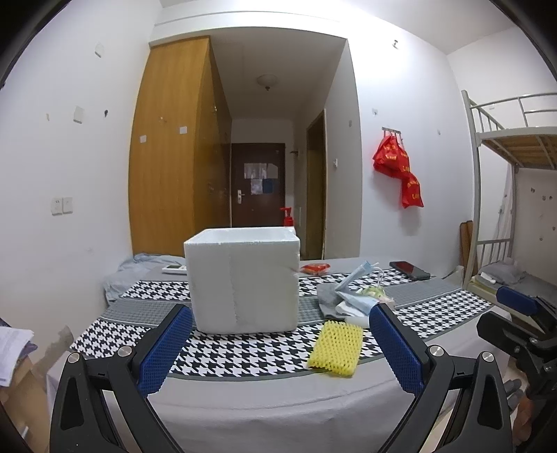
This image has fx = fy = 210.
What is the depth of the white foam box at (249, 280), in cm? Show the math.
Real span ≈ 17.3 cm
Edge pixels: (188, 282), (298, 279)
Apparent span = √((298 - 188)² + (282 - 279)²) = 110 px
Distance = focal length · real span / apparent span = 210 · 17.3 / 110 = 33.0 cm
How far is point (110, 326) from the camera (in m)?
0.304
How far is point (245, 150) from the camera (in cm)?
379.5
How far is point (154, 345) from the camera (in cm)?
7.1
